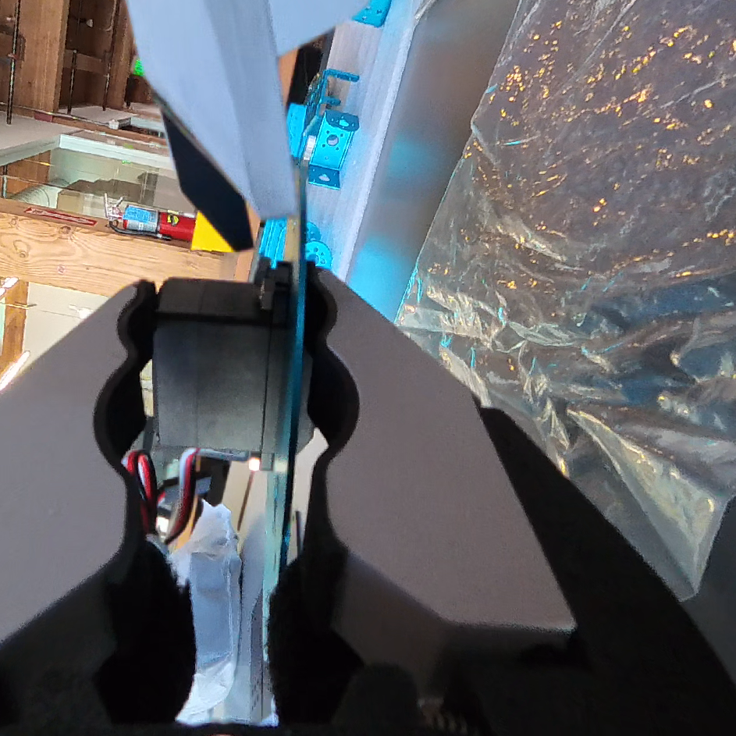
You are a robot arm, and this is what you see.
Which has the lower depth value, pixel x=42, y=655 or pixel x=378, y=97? pixel x=42, y=655
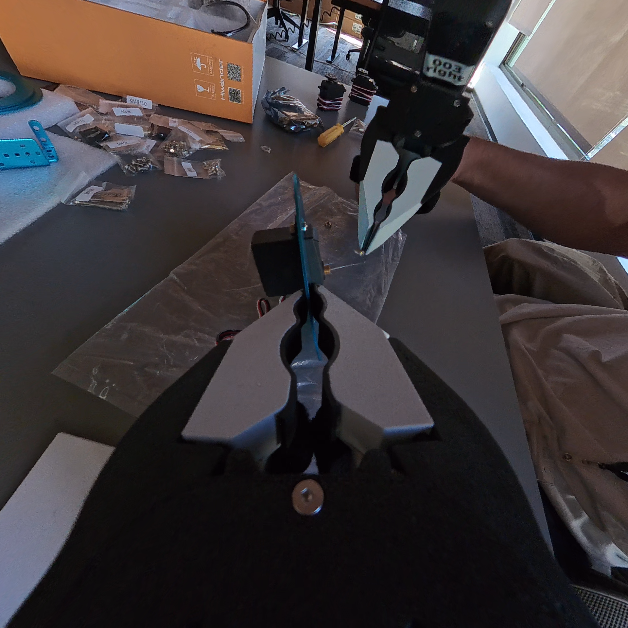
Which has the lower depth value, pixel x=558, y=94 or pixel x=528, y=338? pixel x=528, y=338
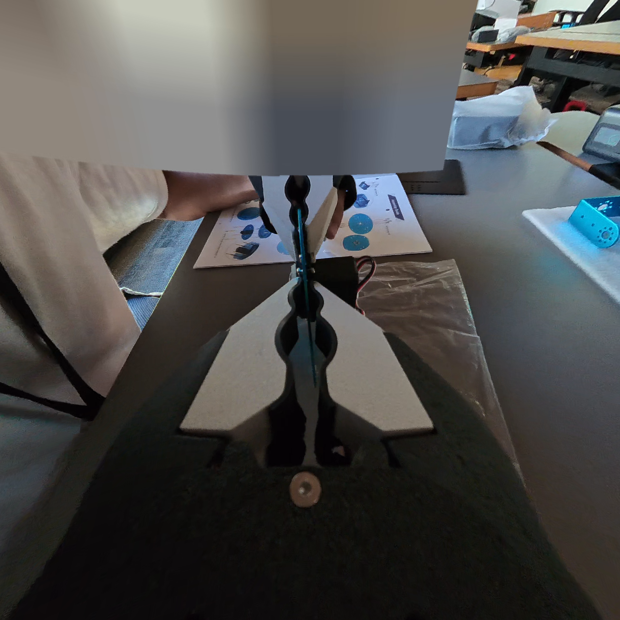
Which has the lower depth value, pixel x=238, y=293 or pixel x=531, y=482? pixel x=531, y=482
